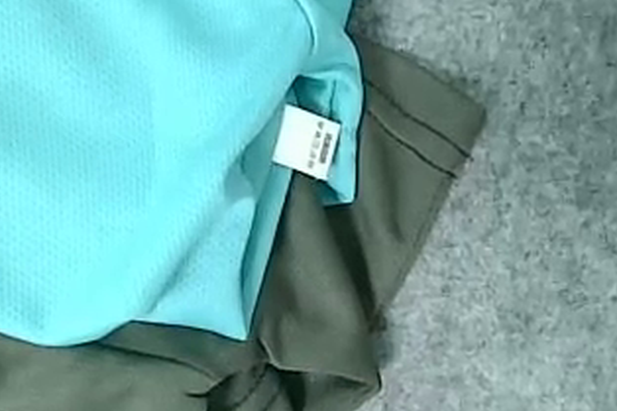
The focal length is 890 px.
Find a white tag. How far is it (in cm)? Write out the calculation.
Pixel: (307, 144)
Endpoints: (295, 170), (316, 115)
Span in pixels = √((316 - 295)² + (170 - 115)²) = 59 px
True span ≈ 1.3 cm
Distance from the camera = focal length × true span / span in pixels = 890 × 1.3 / 59 = 19.6 cm
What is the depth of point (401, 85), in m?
0.207
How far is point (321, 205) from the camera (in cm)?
20.6
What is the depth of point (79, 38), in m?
0.174
